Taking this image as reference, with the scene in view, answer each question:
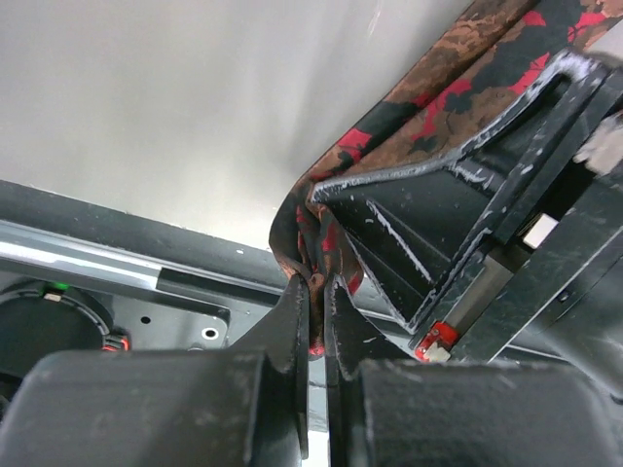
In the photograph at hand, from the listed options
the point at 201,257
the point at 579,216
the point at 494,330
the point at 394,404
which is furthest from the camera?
the point at 201,257

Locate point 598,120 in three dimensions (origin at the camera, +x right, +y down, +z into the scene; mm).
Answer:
(63, -25, 84)

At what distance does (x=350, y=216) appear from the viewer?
0.17 m

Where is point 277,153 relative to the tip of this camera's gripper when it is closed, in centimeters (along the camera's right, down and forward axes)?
(-2.1, -6.1, 4.8)

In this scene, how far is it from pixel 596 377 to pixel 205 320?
20.4 cm

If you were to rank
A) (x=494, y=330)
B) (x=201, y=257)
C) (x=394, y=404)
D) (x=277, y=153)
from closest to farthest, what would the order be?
(x=394, y=404), (x=494, y=330), (x=277, y=153), (x=201, y=257)

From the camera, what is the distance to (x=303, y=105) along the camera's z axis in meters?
0.19

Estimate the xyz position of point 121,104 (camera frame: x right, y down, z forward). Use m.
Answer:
(-0.092, -0.061, 0.177)

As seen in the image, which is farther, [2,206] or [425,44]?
[2,206]

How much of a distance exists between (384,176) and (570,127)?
68mm

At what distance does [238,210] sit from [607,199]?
0.17 metres

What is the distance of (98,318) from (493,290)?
217 mm

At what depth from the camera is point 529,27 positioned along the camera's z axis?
0.541ft

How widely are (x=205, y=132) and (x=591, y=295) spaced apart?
16.9 centimetres

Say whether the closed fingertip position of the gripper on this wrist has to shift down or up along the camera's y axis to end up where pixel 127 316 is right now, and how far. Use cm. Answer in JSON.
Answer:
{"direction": "down", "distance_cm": 3.2}

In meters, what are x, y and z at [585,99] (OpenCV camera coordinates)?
(0.060, -0.030, 0.084)

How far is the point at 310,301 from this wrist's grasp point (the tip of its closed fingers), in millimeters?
32

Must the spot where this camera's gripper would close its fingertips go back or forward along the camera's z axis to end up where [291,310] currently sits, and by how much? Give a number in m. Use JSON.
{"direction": "back", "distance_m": 0.046}

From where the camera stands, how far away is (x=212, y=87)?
0.18 m

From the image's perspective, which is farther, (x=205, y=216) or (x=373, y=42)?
(x=205, y=216)

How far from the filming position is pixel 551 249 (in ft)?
0.29

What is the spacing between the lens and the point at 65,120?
0.18m

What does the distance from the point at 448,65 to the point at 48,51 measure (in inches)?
7.03

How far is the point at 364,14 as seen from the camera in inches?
6.60

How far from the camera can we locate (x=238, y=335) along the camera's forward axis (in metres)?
0.26

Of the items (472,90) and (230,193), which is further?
(230,193)

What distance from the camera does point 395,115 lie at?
18.7 centimetres
